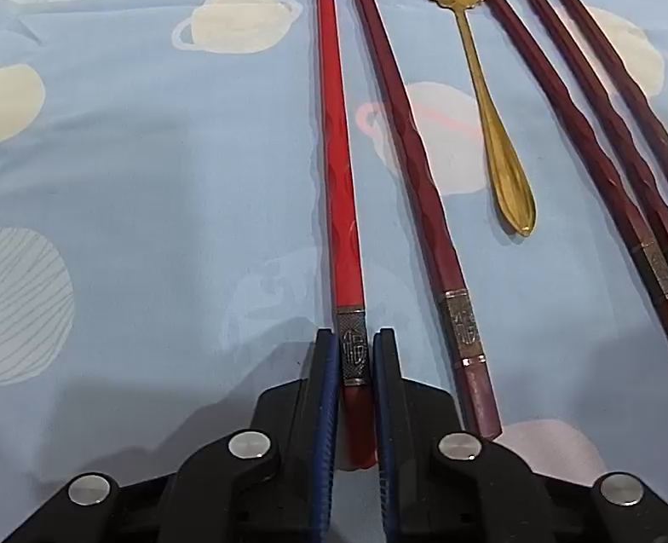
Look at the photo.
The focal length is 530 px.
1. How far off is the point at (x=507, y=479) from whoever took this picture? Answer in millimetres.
69 millimetres
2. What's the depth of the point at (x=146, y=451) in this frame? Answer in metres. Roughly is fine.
0.12 metres
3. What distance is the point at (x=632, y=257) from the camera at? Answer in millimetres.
145 millimetres
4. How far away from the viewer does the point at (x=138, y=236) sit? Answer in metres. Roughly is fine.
0.14 metres
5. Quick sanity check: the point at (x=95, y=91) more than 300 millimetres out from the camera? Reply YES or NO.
NO
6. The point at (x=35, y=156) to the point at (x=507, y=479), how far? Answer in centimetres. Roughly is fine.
15 centimetres
